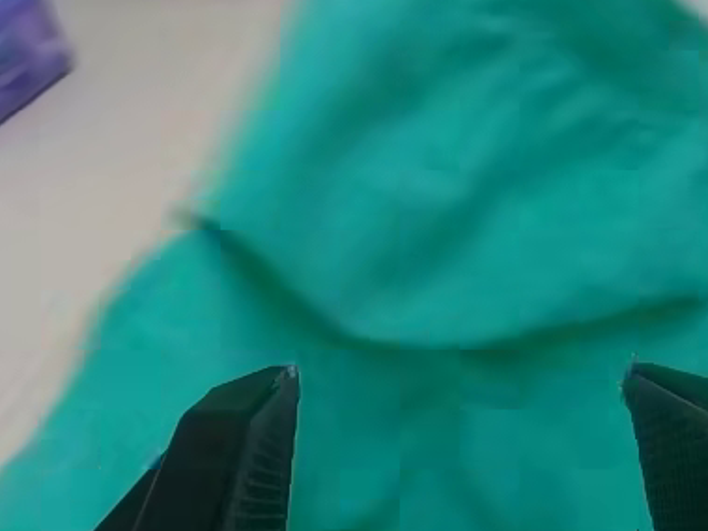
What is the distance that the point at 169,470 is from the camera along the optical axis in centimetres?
7.2

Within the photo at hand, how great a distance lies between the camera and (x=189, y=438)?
0.076 m

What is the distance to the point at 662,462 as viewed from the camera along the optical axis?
88 mm

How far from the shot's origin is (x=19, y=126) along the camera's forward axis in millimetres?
465

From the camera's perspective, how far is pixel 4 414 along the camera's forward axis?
0.937 feet

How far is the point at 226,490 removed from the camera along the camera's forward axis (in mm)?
69

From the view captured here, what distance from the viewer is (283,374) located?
3.75 inches
